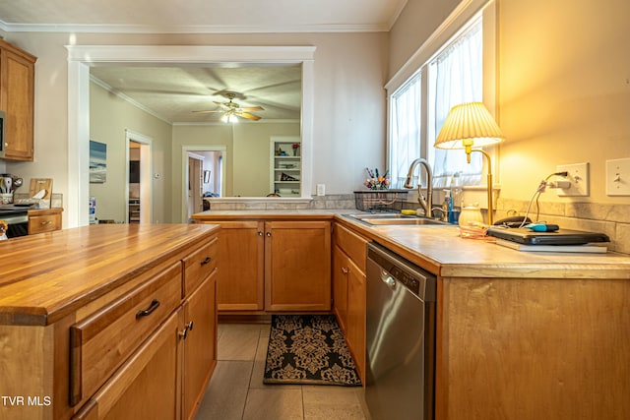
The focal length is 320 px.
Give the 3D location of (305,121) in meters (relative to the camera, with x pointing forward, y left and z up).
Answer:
(3.03, 0.09, 0.83)

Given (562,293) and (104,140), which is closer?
(562,293)

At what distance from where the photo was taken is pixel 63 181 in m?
3.06

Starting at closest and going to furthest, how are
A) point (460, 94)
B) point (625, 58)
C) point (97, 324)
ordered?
point (97, 324) → point (625, 58) → point (460, 94)

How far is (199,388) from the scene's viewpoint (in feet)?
4.35

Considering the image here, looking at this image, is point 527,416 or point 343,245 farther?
point 343,245

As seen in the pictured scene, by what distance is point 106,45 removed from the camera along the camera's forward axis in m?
3.01

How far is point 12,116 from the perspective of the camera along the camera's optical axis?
2.88 meters

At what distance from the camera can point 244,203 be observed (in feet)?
10.0

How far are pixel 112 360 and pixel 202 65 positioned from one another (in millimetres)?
3006

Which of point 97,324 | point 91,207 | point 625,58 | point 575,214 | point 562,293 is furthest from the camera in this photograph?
point 91,207

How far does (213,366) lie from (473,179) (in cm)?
163

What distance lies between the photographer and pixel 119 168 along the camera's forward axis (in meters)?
5.20

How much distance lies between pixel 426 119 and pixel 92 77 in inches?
177

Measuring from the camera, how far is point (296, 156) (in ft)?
22.7

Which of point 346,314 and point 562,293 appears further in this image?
point 346,314

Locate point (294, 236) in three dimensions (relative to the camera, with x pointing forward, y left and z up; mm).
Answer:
(2484, 155, -204)

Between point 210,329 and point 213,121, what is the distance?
6.24 m

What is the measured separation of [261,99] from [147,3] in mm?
2863

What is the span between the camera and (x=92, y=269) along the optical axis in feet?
2.32

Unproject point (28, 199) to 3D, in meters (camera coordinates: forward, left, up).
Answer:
(3.01, 2.67, 0.10)

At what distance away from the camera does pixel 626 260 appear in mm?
803

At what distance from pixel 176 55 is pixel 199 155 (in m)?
5.76
